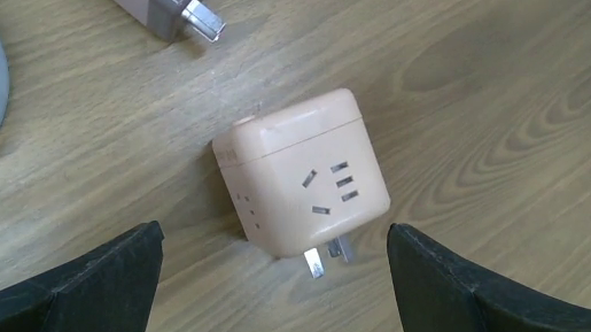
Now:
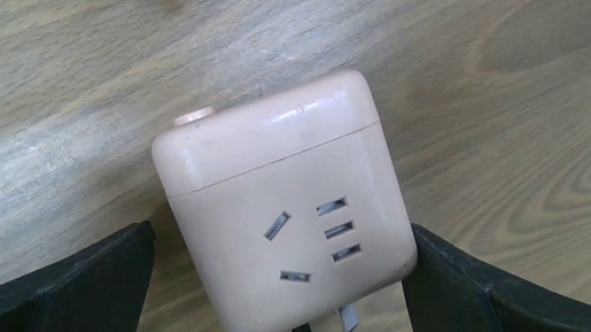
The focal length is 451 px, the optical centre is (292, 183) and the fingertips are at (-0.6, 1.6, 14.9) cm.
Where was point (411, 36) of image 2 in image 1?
[356, 68]
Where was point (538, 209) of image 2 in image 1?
[453, 186]
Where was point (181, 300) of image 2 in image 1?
[211, 257]
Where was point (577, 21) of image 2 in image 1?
[463, 57]
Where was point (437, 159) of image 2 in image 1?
[381, 151]
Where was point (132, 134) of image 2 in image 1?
[174, 137]
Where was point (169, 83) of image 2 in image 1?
[197, 102]
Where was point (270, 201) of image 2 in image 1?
[305, 163]
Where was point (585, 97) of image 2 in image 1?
[474, 107]
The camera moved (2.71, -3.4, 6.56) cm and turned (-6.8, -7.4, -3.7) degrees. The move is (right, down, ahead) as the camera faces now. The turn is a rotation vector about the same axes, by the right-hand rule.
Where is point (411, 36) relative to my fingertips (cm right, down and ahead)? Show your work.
In image 1: (356, 68)
Lens distortion: small
Corrected for the turn = (356, 68) rotated by (6.8, 7.4, 3.7) degrees = (430, 11)
Parallax in y = 11 − 36 = -25 px
Pixels from centre = 11 − 183 = -172 px
Depth = (focal length × move down − pixels from centre × move ahead) / parallax = (451 × (-3.4) − (-172) × 6.56) / (-25) = (-1533.4 − (-1128.32)) / (-25) = -405.08 / (-25) = 16.2 cm
Right of the camera = (x − centre x) × depth / focal length = (411 − 292) × 16.2 / 451 = 4.3 cm
Down from the camera = (y − centre y) × depth / focal length = (36 − 183) × 16.2 / 451 = -5.3 cm
Offset = (right, down, depth) − fingertips = (4.3, -5.3, 16.2) − (-0.6, 1.6, 14.9) = (4.9, -6.9, 1.3) cm
Would the fingertips close on that exact spot? no
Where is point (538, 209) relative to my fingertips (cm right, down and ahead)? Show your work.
In image 1: (453, 186)
Lens distortion: small
Corrected for the turn = (453, 186) rotated by (6.8, 7.4, 3.7) degrees = (525, 144)
Parallax in y = 144 − 209 = -65 px
Pixels from centre = 144 − 183 = -39 px
Depth = (focal length × move down − pixels from centre × move ahead) / parallax = (451 × (-3.4) − (-39) × 6.56) / (-65) = (-1533.4 − (-255.84)) / (-65) = -1277.56 / (-65) = 19.7 cm
Right of the camera ≈ 10.9 cm
Down from the camera ≈ 1.1 cm
Offset = (right, down, depth) − fingertips = (10.9, 1.1, 19.7) − (-0.6, 1.6, 14.9) = (11.5, -0.5, 4.8) cm
Would the fingertips close on that exact spot? no
